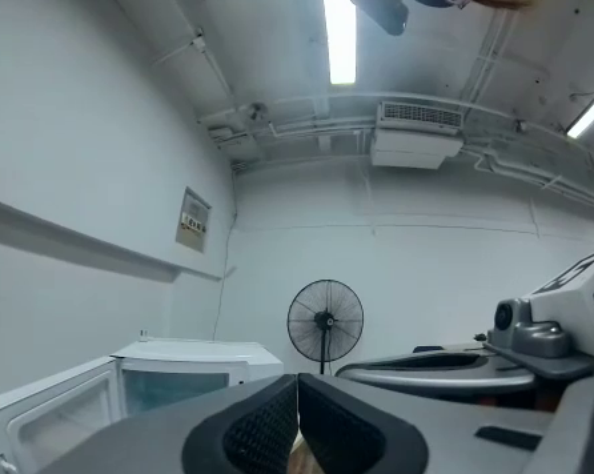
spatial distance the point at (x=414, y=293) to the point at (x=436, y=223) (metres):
0.879
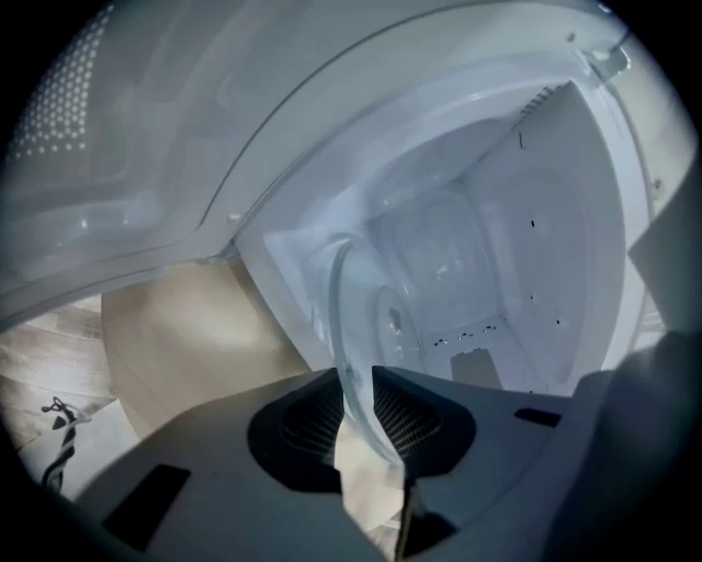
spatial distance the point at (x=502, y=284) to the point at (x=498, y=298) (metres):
0.036
